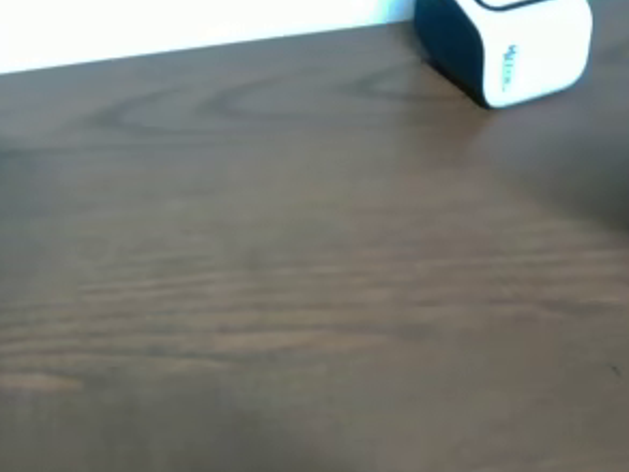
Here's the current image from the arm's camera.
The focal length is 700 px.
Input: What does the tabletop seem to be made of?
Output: It seems to be made of wood, or something with a wood-grain finish.
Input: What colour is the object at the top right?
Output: White and very dark blue or black
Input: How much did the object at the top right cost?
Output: Can't tell from the photo
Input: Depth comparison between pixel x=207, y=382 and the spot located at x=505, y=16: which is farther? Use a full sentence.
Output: For pixel x=207, y=382 versus the spot located at x=505, y=16, the deeper object is the spot located at x=505, y=16.
